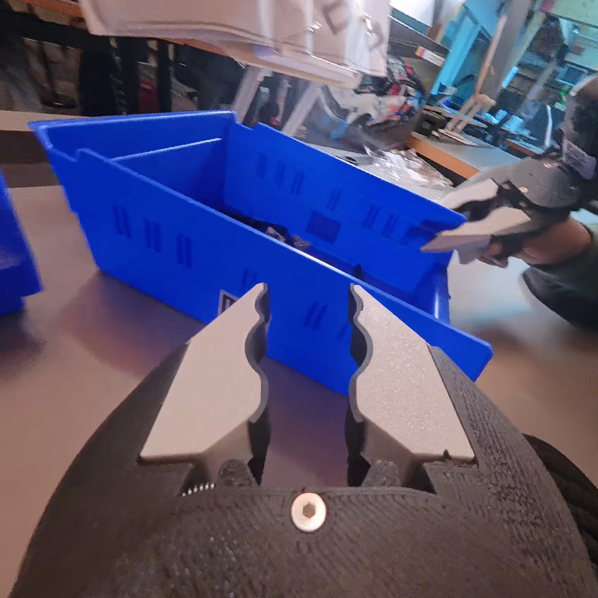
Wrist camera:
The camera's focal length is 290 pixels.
How far does the camera sit from pixel (371, 156)? Roughly is fine.
Answer: About 79 centimetres.
The table seen at (77, 361) to pixel (511, 289), how far? Roughly is fine.
Answer: approx 55 centimetres
Please report the distance between the lens and pixel (241, 143). Roughly is fine.
Answer: Estimated at 34 centimetres.
At what distance from the camera does the table seen at (77, 361) appear? Roughly is fine.
Answer: I'd estimate 19 centimetres.
Range to pixel (485, 8)? Roughly is fine.
Answer: 391 centimetres.
Tell which is farther away: pixel (511, 289) or pixel (329, 450).
Answer: Pixel (511, 289), I'd say.
